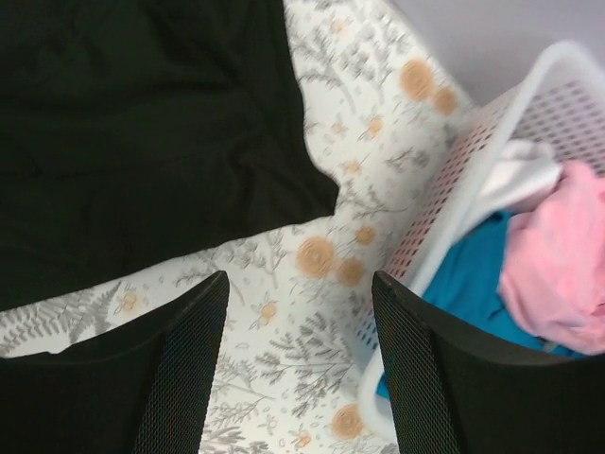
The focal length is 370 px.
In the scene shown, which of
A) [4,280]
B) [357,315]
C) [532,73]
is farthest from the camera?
[357,315]

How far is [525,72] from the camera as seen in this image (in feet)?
1.126

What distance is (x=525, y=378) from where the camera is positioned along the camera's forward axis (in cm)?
4.7

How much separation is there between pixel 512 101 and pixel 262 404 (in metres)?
0.339

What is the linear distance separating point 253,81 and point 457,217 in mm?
194

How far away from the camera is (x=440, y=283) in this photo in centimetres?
27.8

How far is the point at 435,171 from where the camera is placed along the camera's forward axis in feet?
1.282

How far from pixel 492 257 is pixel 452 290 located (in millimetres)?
37

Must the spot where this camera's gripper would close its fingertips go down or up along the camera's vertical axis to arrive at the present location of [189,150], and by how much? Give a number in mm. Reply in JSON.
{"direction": "up", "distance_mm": 83}

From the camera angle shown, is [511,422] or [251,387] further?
[251,387]

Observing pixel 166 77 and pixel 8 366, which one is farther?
pixel 166 77

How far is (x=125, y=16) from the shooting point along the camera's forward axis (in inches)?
10.32

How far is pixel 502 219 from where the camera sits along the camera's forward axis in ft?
0.941

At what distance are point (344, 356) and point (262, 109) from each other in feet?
0.819

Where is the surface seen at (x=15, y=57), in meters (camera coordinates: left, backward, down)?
(0.189, -0.242, -0.114)

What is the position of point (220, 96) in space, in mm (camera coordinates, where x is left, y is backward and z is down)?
(66, -296, -108)

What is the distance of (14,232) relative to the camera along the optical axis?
260mm

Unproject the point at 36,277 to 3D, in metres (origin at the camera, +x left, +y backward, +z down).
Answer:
(0.194, -0.268, 0.034)

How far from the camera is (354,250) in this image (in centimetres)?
36.5

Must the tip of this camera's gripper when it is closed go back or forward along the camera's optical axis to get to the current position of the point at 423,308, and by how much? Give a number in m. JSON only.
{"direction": "back", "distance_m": 0.047}

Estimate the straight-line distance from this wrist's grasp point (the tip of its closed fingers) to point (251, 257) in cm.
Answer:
18.4

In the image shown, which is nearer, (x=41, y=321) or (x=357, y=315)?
(x=41, y=321)

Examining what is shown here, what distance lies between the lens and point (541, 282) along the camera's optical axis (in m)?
0.276

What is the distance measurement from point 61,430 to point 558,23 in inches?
15.20

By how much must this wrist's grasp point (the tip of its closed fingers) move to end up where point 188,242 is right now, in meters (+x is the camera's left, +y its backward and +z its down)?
(0.092, -0.155, -0.010)

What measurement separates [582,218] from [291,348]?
0.897ft

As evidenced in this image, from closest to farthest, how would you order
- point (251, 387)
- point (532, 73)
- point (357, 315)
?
point (532, 73) < point (251, 387) < point (357, 315)
